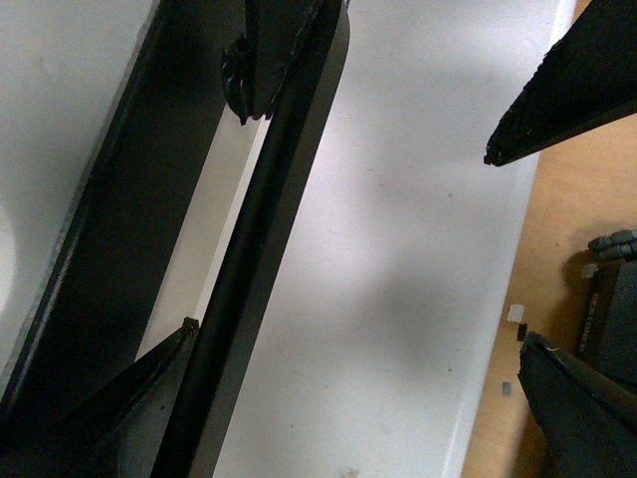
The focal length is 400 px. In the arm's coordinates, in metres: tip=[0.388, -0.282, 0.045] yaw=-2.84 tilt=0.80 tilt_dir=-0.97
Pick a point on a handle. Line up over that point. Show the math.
Handle: at (270, 230)
Where the gripper would land: (394, 335)
Gap right in the picture ≈ -0.014 m
Gap up in the picture ≈ 0.020 m
Picture right, in the arm's axes = (cos(yaw), sin(yaw)) = (cos(-2.84), sin(-2.84)) = (-0.955, -0.297)
Picture up, in the arm's axes = (-sin(yaw), cos(yaw)) = (0.297, -0.955)
Move = gap right × picture right + gap up × picture up = -0.014 × (-0.955, -0.297) + 0.020 × (0.297, -0.955) = (0.019, -0.015) m
Goal = tip + move = (0.388, -0.282) + (0.019, -0.015) = (0.407, -0.297) m
Distance to move = √(0.019² + (-0.015)²) = 0.024 m
Lined up before moving (within 0.02 m)? 0.024 ≥ 0.02, so no
